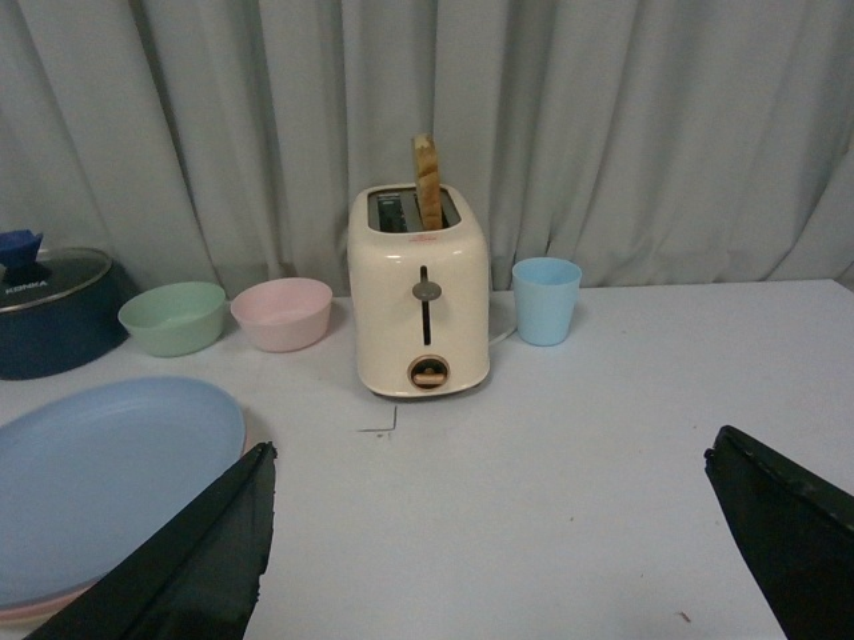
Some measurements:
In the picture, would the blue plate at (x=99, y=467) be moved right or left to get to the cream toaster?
right
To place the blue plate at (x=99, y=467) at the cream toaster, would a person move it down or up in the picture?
up
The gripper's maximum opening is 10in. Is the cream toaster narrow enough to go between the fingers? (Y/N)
Y
